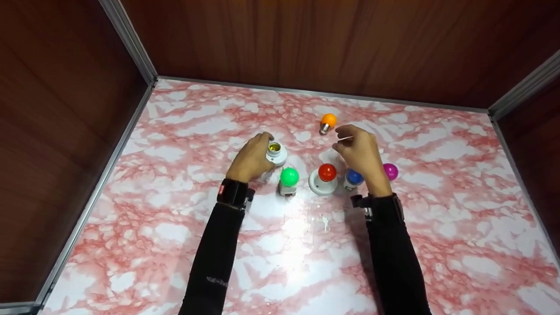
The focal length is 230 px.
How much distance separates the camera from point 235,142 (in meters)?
0.665

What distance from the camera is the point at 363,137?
0.481 m

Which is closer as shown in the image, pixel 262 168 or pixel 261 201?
pixel 262 168

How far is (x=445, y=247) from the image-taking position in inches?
21.44

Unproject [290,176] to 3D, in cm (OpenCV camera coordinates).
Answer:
(3.4, 4.0, 53.8)

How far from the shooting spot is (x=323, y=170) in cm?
55.7

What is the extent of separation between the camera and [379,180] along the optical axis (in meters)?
0.449

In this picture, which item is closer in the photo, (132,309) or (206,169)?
(132,309)

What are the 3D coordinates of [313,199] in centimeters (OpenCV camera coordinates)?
(9.6, 10.3, 59.0)

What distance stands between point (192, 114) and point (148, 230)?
352 mm

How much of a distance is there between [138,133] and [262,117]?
0.364m

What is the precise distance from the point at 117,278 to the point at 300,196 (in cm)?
44.2

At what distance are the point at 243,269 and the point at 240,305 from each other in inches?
2.65

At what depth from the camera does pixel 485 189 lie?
24.54 inches

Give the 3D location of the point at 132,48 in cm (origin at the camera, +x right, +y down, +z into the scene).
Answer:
(-43.3, -33.6, 69.8)

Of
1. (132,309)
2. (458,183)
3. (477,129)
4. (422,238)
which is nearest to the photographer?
(132,309)

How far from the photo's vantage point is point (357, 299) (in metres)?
0.485

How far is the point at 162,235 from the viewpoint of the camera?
20.99 inches

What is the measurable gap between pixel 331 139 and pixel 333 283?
380 mm

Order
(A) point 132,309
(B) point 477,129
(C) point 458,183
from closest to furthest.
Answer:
(A) point 132,309
(C) point 458,183
(B) point 477,129

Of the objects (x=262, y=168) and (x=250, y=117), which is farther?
(x=250, y=117)

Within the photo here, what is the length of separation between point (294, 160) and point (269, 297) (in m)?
0.335

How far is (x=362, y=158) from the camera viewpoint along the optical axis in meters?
0.468
